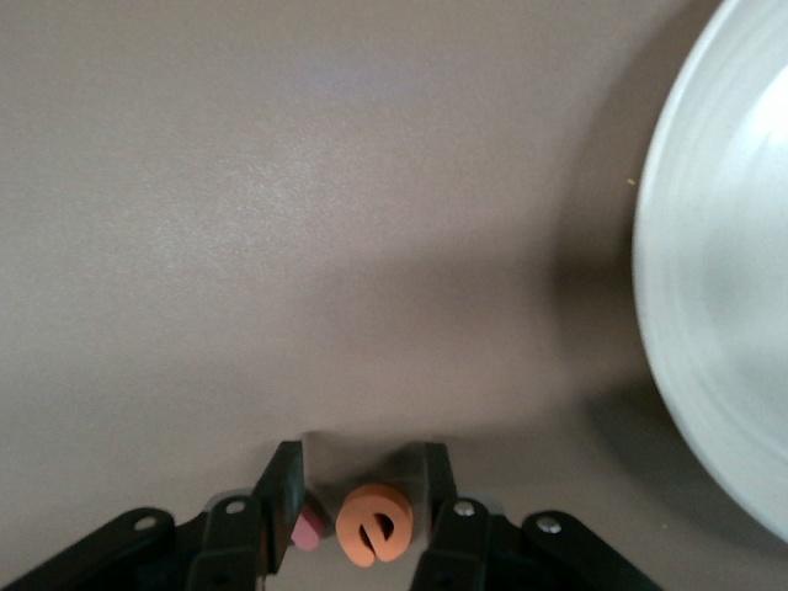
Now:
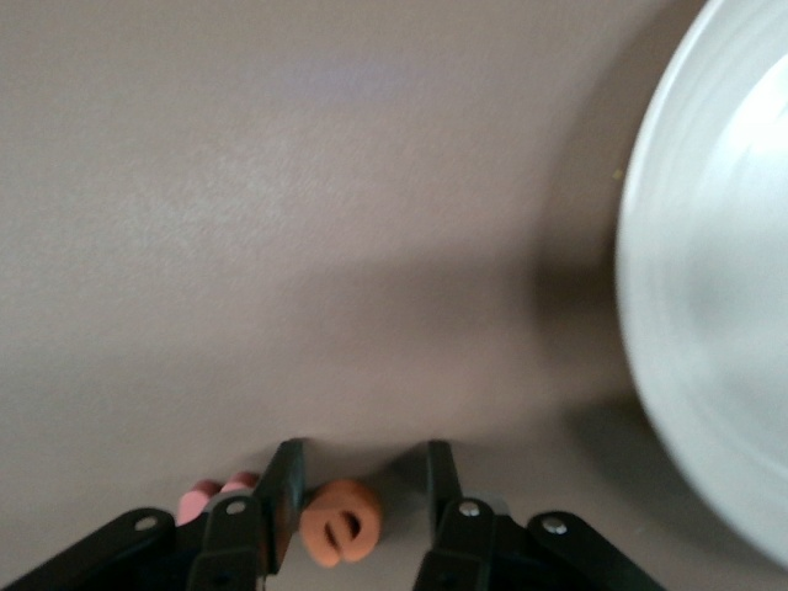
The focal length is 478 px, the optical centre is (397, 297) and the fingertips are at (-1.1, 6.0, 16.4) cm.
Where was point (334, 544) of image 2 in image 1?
[369, 545]
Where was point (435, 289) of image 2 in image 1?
[451, 285]
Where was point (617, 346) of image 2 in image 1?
[635, 339]
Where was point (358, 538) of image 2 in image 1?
[392, 538]
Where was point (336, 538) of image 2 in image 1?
[371, 539]
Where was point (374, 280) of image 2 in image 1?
[390, 275]
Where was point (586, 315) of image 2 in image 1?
[605, 308]
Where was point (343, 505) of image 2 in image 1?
[375, 507]
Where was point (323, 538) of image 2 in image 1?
[358, 539]
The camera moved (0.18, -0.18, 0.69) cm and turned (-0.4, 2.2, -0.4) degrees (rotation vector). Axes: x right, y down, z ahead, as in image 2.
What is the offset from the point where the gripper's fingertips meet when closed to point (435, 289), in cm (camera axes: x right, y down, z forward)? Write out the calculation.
Match in image 1: (451, 285)
Lens distortion: small
Without the rotation = (451, 285) rotated by (0.4, -2.2, 0.4) degrees = (433, 282)
Disparity in y = 282 - 289 = -7 px, too small to triangulate
Estimated depth ~ 14.9 cm
Right of the camera = (x - centre x) * depth / focal length = (435 - 397) * 14.9 / 478 = 1.2 cm
Down from the camera = (y - centre y) * depth / focal length = (289 - 297) * 14.9 / 478 = -0.2 cm
Offset = (right, down, depth) - fingertips = (1.2, -0.2, 14.9) - (-1.1, 6.0, 16.4) = (2.3, -6.2, -1.5) cm
Between the fingers? no
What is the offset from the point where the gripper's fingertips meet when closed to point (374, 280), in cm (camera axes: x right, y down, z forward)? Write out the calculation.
Match in image 1: (390, 275)
Lens distortion: small
Without the rotation = (390, 275) rotated by (0.4, -2.2, 0.4) degrees = (372, 272)
Disparity in y = 272 - 280 = -8 px, too small to triangulate
Estimated depth ~ 15.0 cm
Right of the camera = (x - centre x) * depth / focal length = (374 - 397) * 15.0 / 478 = -0.7 cm
Down from the camera = (y - centre y) * depth / focal length = (280 - 297) * 15.0 / 478 = -0.5 cm
Offset = (right, down, depth) - fingertips = (-0.7, -0.5, 15.0) - (-1.1, 6.0, 16.4) = (0.4, -6.5, -1.4) cm
Between the fingers? no
